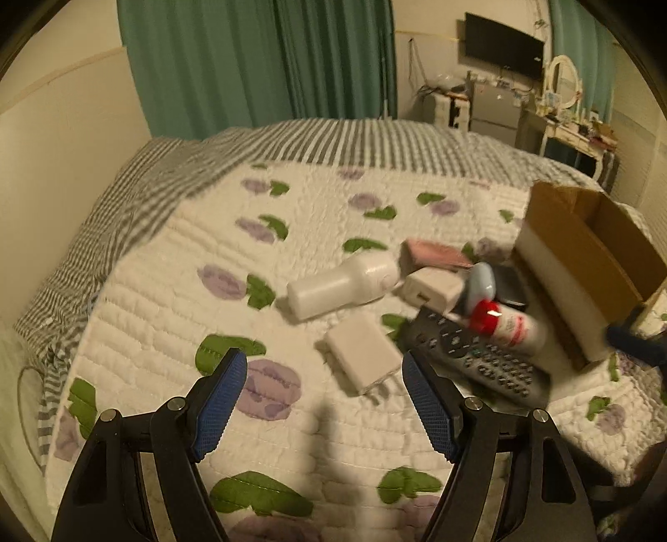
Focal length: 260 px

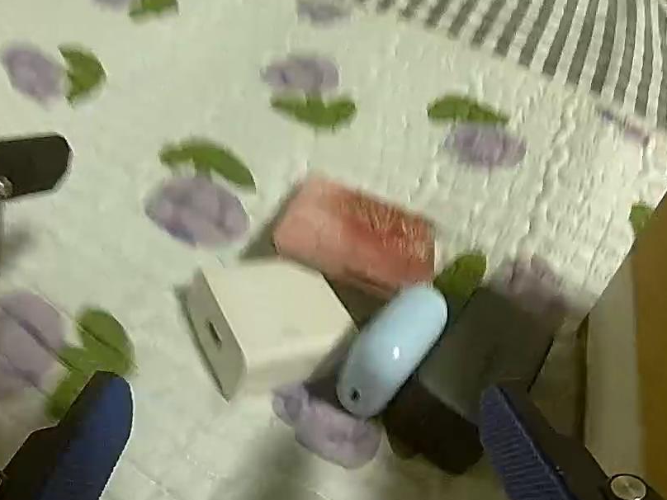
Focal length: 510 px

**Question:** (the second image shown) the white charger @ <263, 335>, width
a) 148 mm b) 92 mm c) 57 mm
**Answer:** c)

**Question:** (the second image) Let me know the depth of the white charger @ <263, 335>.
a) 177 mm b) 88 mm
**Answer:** a)

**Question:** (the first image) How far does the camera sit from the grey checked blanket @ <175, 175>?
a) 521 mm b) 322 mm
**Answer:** b)

